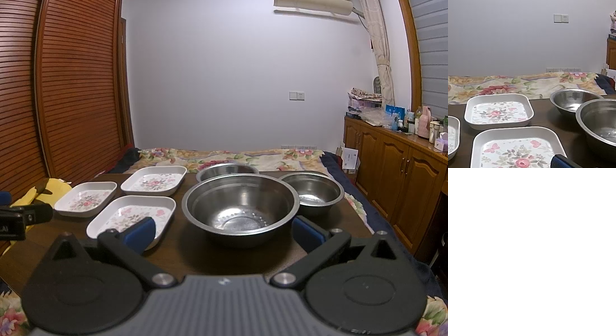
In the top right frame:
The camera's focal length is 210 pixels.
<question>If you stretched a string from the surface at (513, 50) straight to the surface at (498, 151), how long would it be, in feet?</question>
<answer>Around 6.5 feet.</answer>
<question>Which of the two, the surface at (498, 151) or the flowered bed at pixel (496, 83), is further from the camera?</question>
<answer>The flowered bed at pixel (496, 83).</answer>
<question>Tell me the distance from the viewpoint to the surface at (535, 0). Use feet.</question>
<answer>Around 7.0 feet.</answer>
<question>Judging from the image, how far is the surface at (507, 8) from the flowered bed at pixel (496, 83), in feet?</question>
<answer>Around 3.4 feet.</answer>
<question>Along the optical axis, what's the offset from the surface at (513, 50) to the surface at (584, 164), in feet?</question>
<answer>Around -6.3 feet.</answer>
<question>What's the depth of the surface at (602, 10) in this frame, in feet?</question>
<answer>Around 7.5 feet.</answer>
